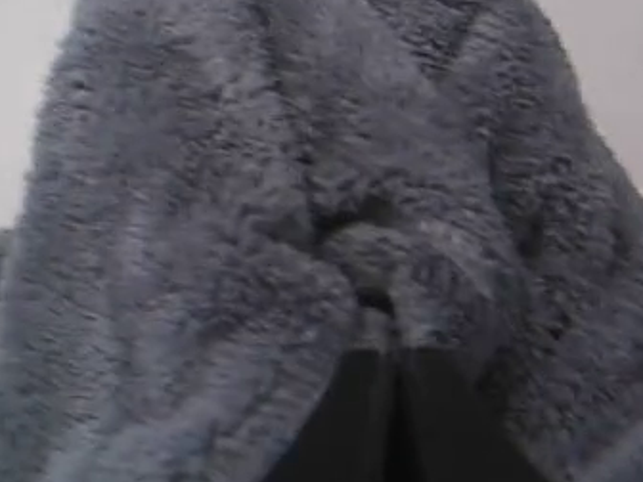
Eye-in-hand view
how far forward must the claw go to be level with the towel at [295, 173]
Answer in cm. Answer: 7.3
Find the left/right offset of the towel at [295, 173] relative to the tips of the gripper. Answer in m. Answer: left: 0.020
